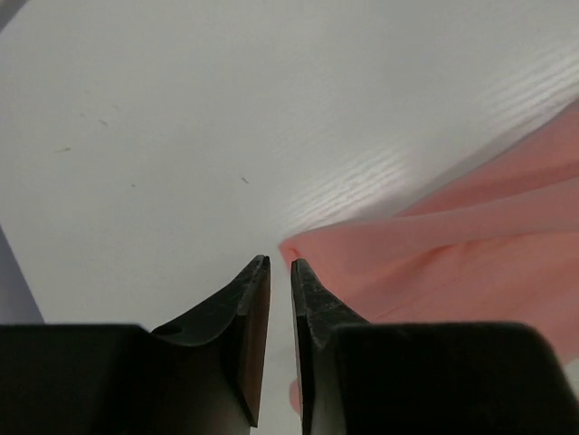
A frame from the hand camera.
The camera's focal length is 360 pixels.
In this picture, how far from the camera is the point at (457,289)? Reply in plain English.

The depth at the point at (457,289) is 22.4cm.

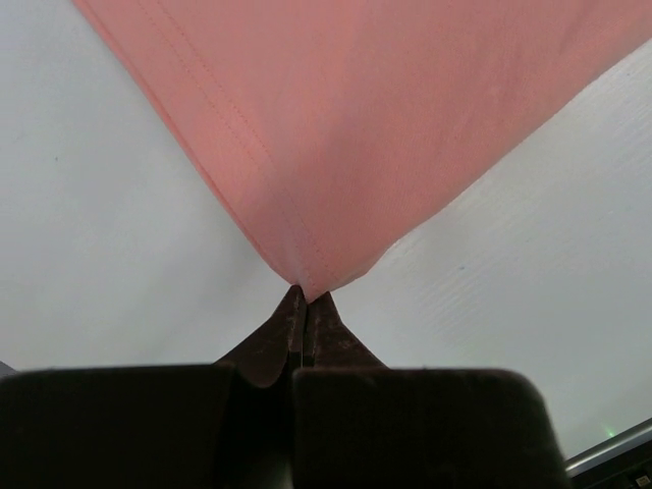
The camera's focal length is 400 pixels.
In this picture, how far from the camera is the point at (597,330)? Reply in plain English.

The depth at the point at (597,330) is 22.1cm.

